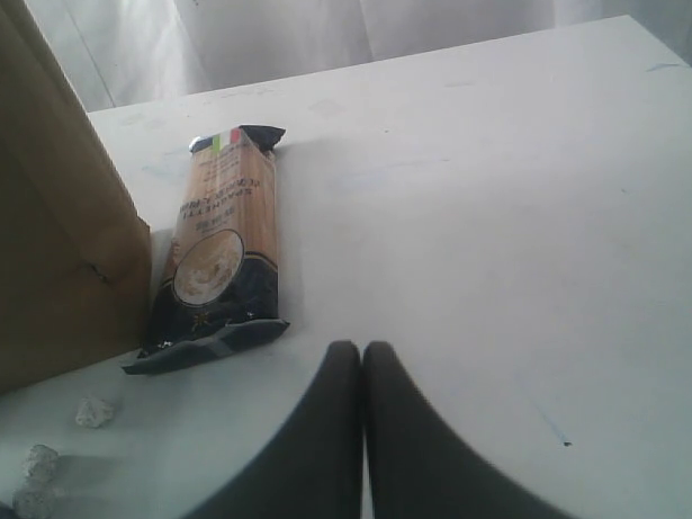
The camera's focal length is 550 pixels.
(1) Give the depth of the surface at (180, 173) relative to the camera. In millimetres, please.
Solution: 562mm.
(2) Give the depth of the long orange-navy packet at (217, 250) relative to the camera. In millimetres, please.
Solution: 391mm.
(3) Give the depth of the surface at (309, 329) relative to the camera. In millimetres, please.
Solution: 364mm.
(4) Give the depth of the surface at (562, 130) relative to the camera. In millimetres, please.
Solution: 486mm.
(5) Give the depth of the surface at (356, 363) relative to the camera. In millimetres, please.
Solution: 106mm.
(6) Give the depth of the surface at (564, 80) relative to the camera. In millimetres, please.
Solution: 556mm.
